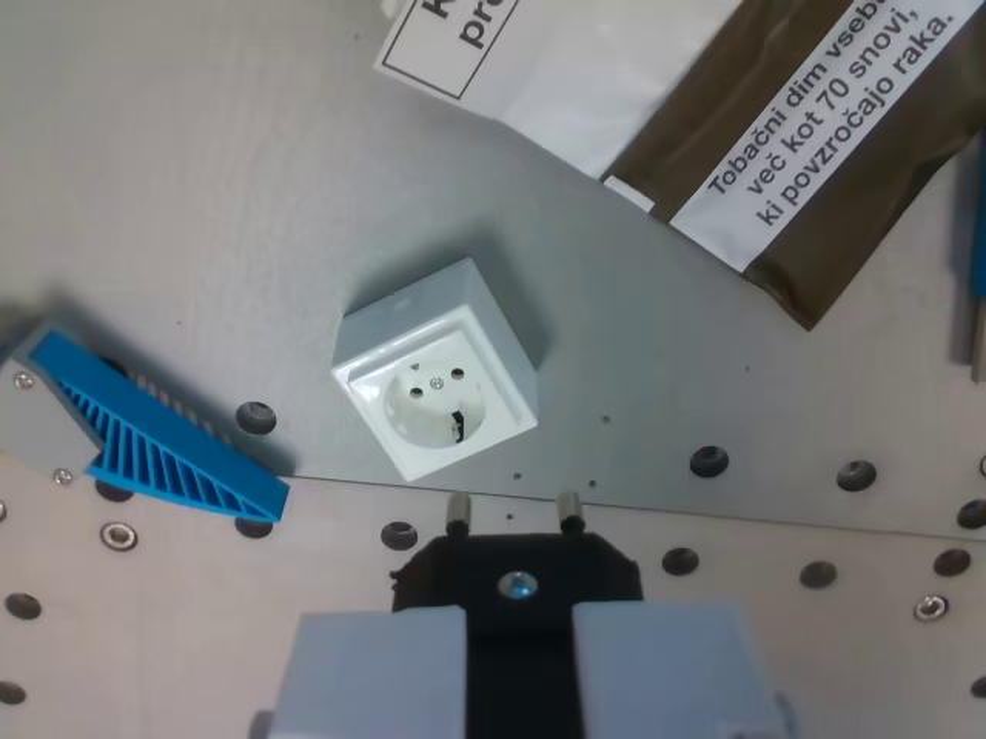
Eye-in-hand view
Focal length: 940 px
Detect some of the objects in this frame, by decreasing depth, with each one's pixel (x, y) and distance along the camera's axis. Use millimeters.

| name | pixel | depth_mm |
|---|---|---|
| white power socket | [435, 368] | 372 |
| brown tobacco pouch | [803, 131] | 349 |

